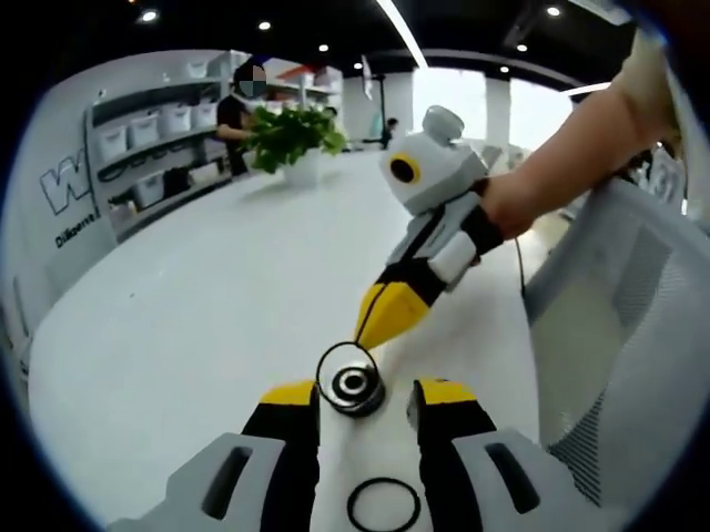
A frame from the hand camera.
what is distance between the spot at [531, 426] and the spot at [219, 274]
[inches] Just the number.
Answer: 16.6
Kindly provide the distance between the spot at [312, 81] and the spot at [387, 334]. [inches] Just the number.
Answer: 160.7
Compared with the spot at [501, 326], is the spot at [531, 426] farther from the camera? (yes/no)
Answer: No
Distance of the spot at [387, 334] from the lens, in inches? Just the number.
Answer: 5.6
